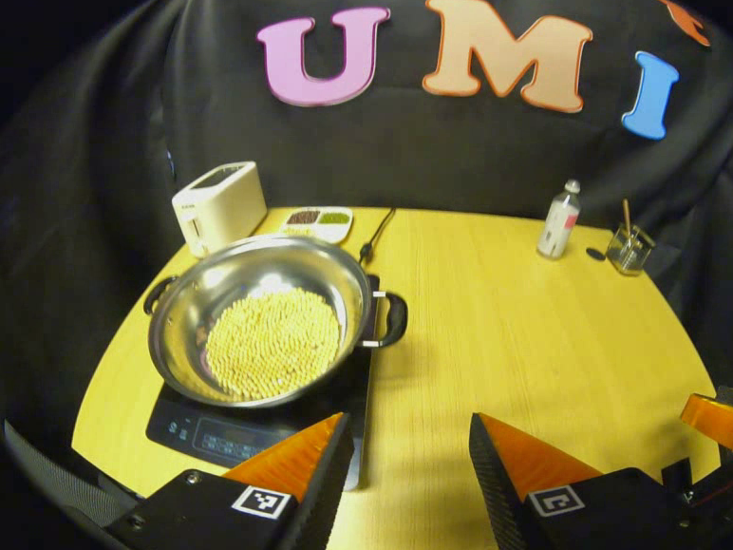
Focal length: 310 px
the surface at (261, 268) distance to camera:
17 inches
the surface at (462, 483) distance to camera:
9 inches
the surface at (607, 340) distance to camera:
14 inches
the black induction cooktop @ (247, 432) distance to camera:
10 inches
the round yellow wooden table @ (541, 345) distance to camera:
15 inches
the surface at (484, 341) distance to camera:
15 inches
the surface at (467, 103) range from camera:
20 inches
closest to lens, the surface at (605, 393) or the surface at (311, 132):
The surface at (605, 393)
